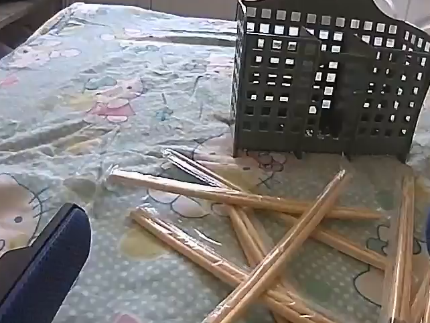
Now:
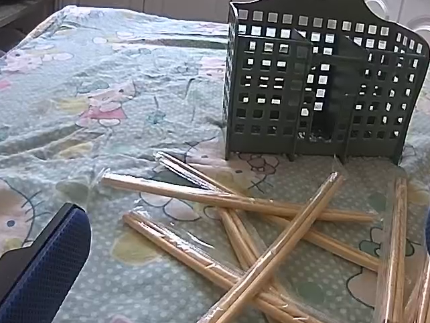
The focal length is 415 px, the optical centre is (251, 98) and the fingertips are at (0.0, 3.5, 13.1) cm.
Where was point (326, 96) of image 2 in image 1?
[334, 94]
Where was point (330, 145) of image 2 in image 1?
[338, 142]
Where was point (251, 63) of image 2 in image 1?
[259, 60]
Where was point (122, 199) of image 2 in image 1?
[129, 196]
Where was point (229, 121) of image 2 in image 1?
[237, 118]
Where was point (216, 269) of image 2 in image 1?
[223, 266]
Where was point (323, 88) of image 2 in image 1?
[331, 85]
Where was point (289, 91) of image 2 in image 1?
[297, 89]
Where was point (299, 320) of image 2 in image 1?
[305, 318]
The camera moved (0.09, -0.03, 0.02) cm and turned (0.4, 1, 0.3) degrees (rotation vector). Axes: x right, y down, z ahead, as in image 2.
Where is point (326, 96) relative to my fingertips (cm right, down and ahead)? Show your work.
In image 1: (334, 94)
Lens distortion: small
Without the rotation = (334, 94) rotated by (-0.4, -1, -0.3) degrees = (326, 96)
Shift in x = 326 - 326 = 0 px, too small to triangulate
Estimated depth ~ 36.0 cm
Right of the camera = (x - centre x) * depth / focal length = (326 - 251) * 36.0 / 415 = 6.5 cm
Down from the camera = (y - centre y) * depth / focal length = (96 - 98) * 36.0 / 415 = -0.2 cm
Offset = (right, down, depth) - fingertips = (6.5, -0.2, 36.0) - (0.0, 3.5, 13.1) = (6.5, -3.7, 22.9) cm
Between the fingers? no
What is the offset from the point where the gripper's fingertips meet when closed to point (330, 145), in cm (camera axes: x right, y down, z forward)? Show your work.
In image 1: (338, 142)
Lens distortion: small
Without the rotation = (338, 142) rotated by (-0.4, -1, -0.3) degrees = (331, 144)
Shift in x = 331 - 330 = 1 px, too small to triangulate
Estimated depth ~ 37.1 cm
Right of the camera = (x - centre x) * depth / focal length = (330 - 251) * 37.1 / 415 = 7.1 cm
Down from the camera = (y - centre y) * depth / focal length = (145 - 98) * 37.1 / 415 = 4.2 cm
Offset = (right, down, depth) - fingertips = (7.1, 4.2, 37.1) - (0.0, 3.5, 13.1) = (7.1, 0.7, 24.0) cm
Between the fingers? no
